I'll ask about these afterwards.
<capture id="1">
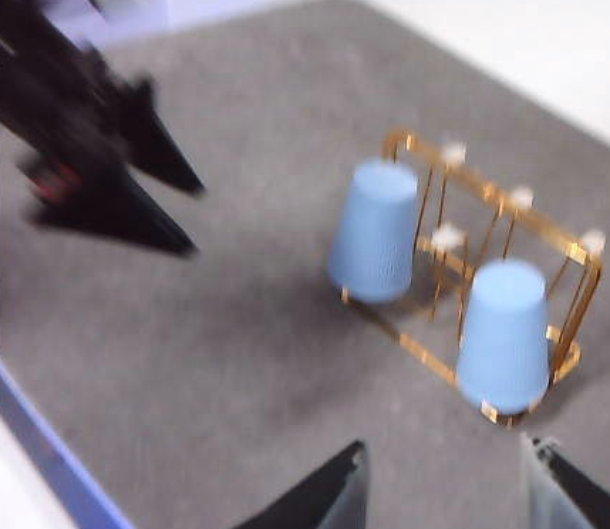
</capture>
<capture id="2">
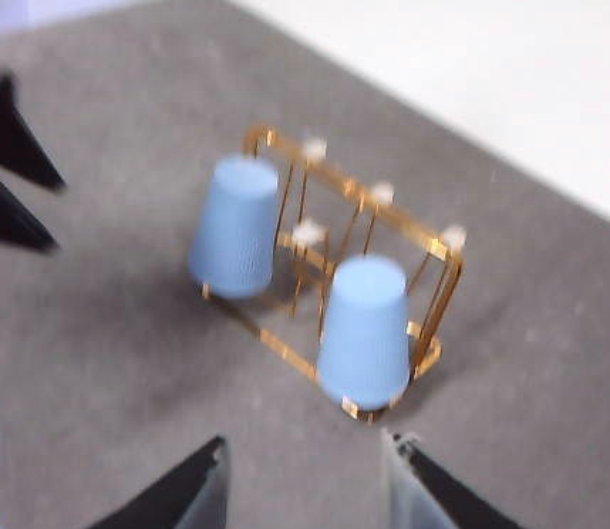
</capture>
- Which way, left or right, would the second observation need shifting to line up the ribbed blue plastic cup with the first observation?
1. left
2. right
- 2
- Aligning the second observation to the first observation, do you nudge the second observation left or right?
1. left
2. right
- 2
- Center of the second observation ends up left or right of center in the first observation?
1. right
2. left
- 1
